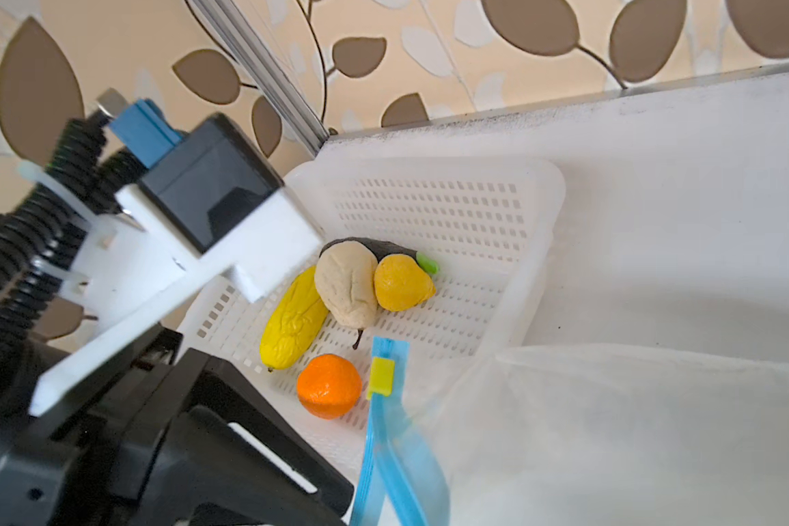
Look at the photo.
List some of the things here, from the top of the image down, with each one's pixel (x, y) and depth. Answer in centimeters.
white plastic basket: [488, 224], 40.6 cm
beige round vegetable: [344, 273], 45.0 cm
yellow lemon: [400, 284], 44.3 cm
orange fruit: [329, 386], 42.0 cm

